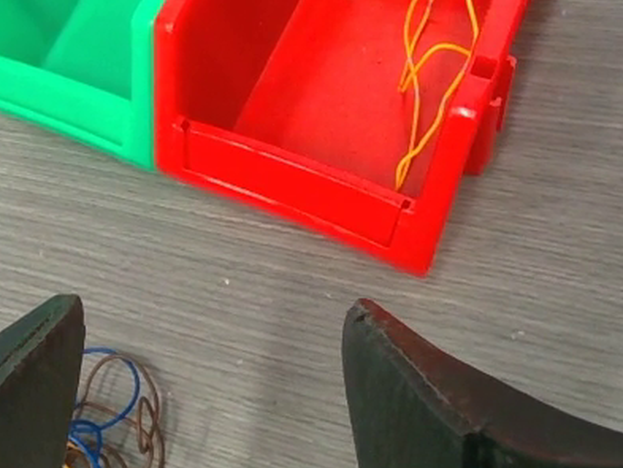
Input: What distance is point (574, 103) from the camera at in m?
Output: 0.29 m
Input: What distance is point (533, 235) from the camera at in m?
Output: 0.28 m
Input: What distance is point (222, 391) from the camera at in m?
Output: 0.28 m
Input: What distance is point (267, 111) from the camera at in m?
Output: 0.32 m
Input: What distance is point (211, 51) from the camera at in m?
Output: 0.27 m
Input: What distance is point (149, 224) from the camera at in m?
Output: 0.31 m
